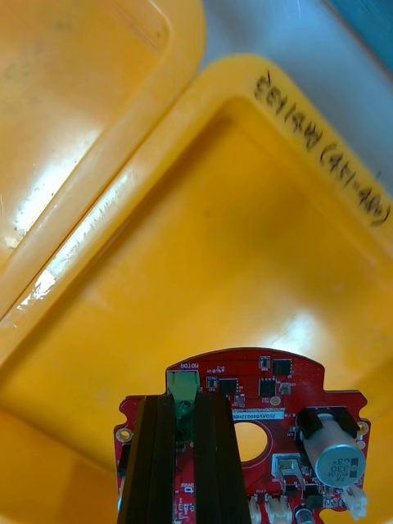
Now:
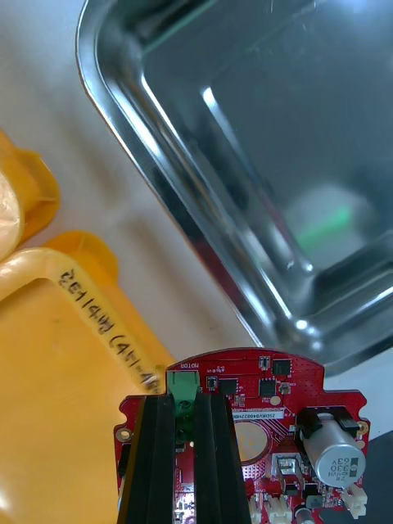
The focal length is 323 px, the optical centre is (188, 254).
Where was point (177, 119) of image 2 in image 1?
out of view
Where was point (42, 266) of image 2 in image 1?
[234, 78]
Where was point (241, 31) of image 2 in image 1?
out of view
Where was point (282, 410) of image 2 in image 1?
moved
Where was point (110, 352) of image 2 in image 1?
[320, 172]
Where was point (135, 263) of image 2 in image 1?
hidden
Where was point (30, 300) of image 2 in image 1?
[176, 195]
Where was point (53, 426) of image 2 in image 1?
[221, 336]
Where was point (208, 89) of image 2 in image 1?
out of view
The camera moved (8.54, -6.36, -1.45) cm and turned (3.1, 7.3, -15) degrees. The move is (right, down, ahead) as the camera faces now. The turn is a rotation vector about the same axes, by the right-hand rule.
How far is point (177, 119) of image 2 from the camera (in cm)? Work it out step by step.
Same point in image 1: out of view, so can't triangulate
Estimated depth ≈ 19.0 cm
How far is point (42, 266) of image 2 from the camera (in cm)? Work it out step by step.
Same point in image 1: (234, 78)
Lens distortion: small
Without the rotation = (234, 78) rotated by (-3.1, -7.3, 15) degrees = (232, 114)
Disparity in x = 232 - 42 = 190 px
Pixels from centre = 232 - 188 = 44 px
Depth = (focal length × move right - pixels from centre × move ahead) / disparity = (323 × 8.54 - 44 × (-1.45)) / 190 = (2758.42 - (-63.8)) / 190 = 2822.22 / 190 = 14.9 cm
